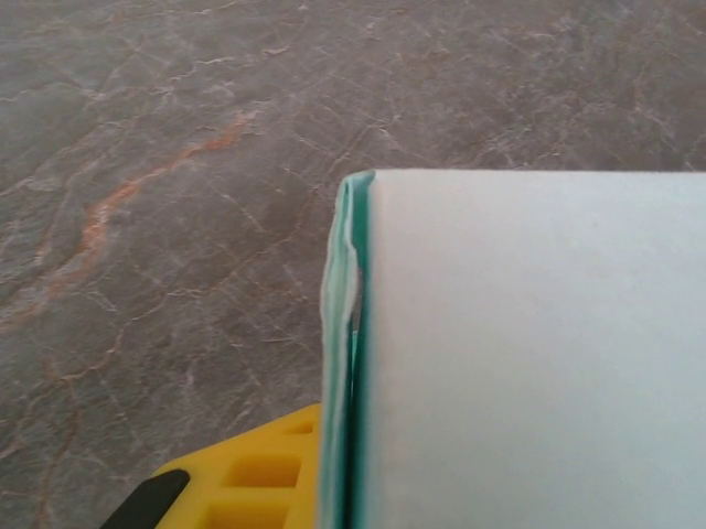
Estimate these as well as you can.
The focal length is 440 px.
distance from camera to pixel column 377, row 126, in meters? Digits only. 0.203
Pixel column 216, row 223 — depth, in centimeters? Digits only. 16.0
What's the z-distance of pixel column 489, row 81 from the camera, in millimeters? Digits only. 240
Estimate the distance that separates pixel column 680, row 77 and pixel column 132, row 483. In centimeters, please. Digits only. 37.7
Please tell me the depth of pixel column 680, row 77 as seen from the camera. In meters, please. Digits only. 0.288
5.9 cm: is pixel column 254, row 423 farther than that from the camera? yes
